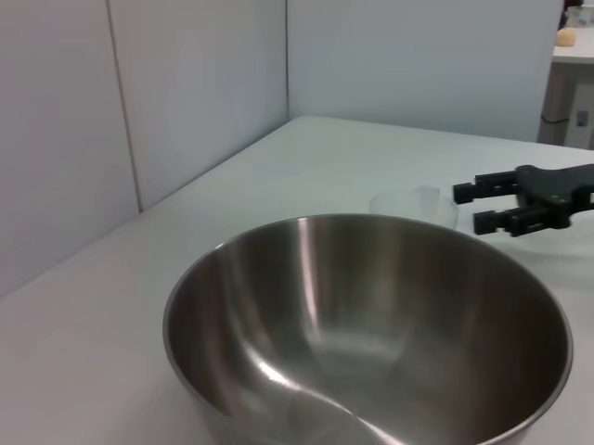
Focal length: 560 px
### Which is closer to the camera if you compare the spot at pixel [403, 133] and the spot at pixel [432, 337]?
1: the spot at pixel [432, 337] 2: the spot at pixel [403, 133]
1

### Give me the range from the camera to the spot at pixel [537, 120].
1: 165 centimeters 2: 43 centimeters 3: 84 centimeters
3

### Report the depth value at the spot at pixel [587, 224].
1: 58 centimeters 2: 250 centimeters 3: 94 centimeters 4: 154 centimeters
1

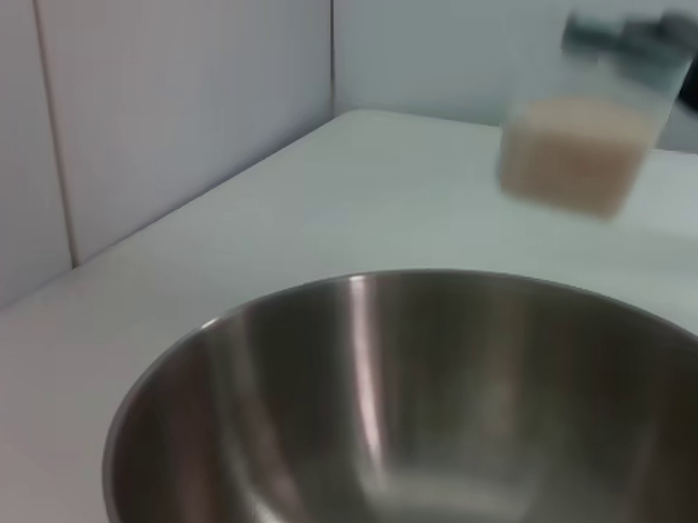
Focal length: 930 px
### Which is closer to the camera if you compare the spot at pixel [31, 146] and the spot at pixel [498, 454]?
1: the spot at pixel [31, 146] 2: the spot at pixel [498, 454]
2

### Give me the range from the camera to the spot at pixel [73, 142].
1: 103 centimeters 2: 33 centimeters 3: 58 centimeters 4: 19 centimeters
3

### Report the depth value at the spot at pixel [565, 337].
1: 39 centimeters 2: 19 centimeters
1

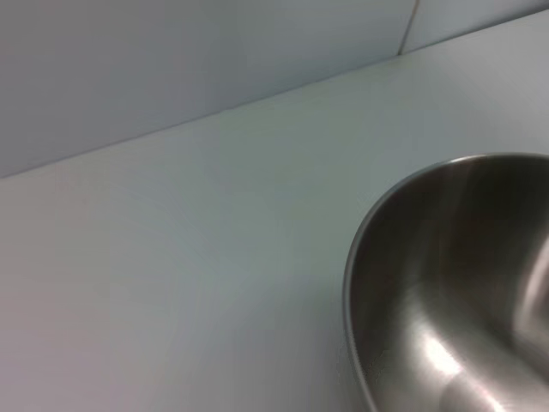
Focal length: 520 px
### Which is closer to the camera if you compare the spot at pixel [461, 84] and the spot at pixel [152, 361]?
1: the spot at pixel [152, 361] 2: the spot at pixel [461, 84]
1

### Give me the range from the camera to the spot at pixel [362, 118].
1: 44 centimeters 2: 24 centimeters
1

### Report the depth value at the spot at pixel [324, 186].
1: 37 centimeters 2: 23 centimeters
1

